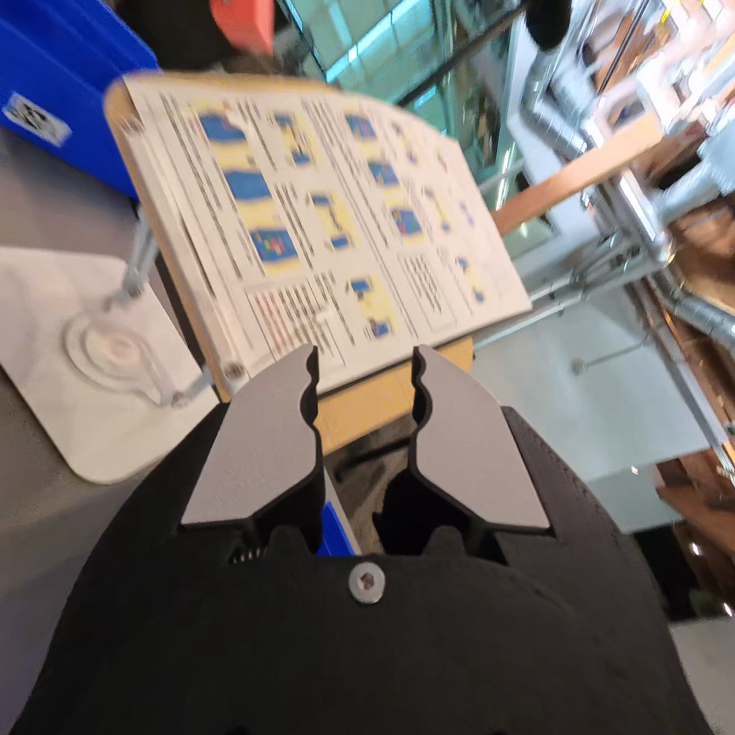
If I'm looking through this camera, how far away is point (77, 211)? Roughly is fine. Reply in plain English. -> The camera sees point (77, 211) at a depth of 14 in.
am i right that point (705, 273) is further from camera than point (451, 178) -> yes
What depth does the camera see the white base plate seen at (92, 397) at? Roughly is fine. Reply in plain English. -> The white base plate seen at (92, 397) is at a depth of 11 in.
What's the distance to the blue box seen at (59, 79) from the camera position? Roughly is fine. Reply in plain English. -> From the lens, the blue box seen at (59, 79) is about 12 in away.
